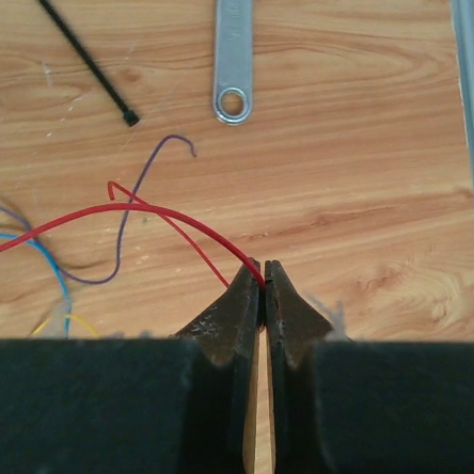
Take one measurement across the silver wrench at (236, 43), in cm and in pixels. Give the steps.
Real size ≈ 2.4 cm
Edges: (216, 43), (252, 43)
Size in pixels = 252 - 216 = 36 px
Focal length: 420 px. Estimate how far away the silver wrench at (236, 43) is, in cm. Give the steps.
Depth = focal length · real size / size in pixels = 420 · 2.4 / 36 = 28.0 cm
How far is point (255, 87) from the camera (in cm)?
28.4
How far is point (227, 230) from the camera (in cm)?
27.9
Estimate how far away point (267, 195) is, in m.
0.29
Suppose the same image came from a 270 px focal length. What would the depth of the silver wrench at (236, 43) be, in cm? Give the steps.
Depth = focal length · real size / size in pixels = 270 · 2.4 / 36 = 18.0 cm
